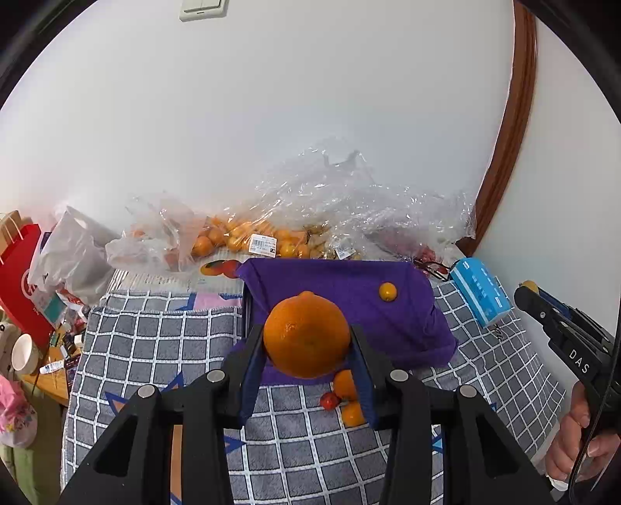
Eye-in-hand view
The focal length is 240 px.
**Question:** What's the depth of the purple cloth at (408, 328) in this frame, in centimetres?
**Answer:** Approx. 37.6 centimetres.

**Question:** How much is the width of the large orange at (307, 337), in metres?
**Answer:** Approx. 0.037 metres.

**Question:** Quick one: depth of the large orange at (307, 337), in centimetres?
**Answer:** Approx. 9.4 centimetres.

